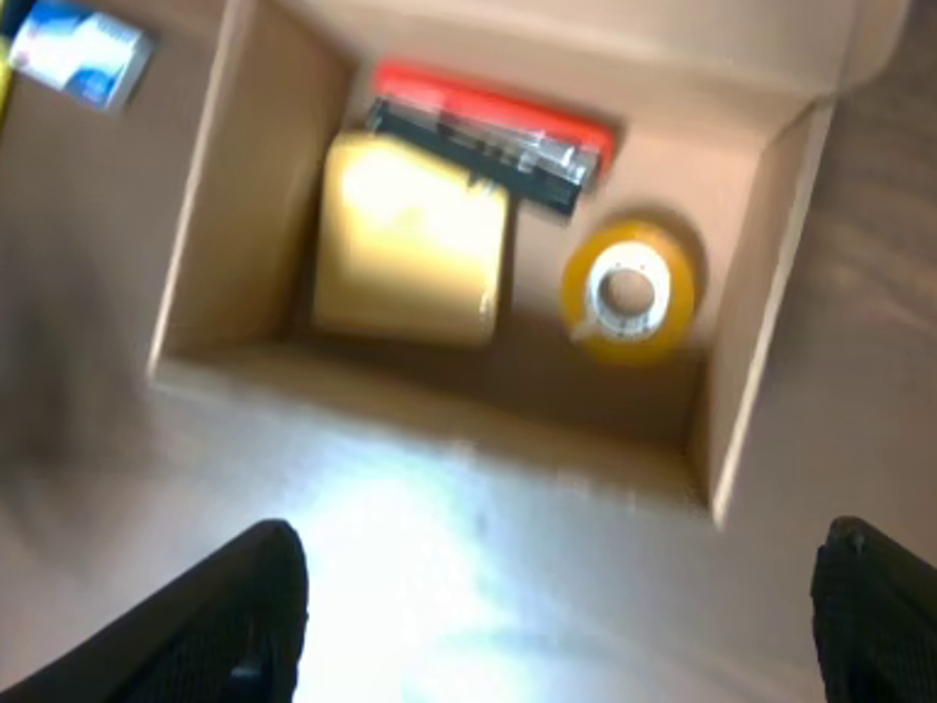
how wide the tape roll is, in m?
0.054 m.
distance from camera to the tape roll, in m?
0.328 m.
